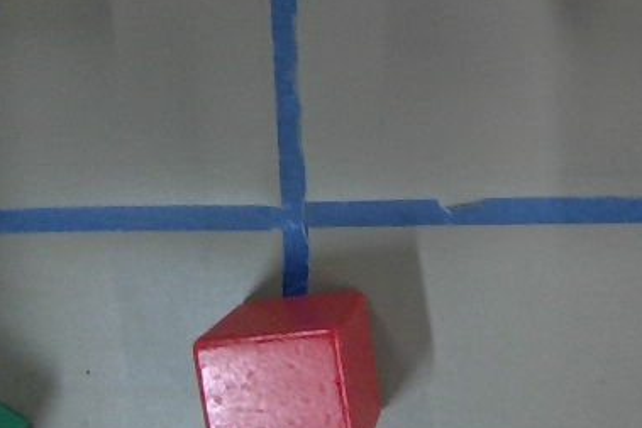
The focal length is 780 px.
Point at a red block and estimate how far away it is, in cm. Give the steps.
Position in the image: (285, 366)
Endpoints: (202, 398), (376, 378)
Span in the image = sqrt((376 - 202)**2 + (398 - 378)**2) = 175 px
True span ~ 6.1 cm
Depth = focal length * true span / span in the image = 780 * 6.1 / 175 = 27.2 cm
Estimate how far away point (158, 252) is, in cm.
30.3
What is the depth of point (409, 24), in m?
0.281
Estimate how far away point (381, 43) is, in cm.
28.3
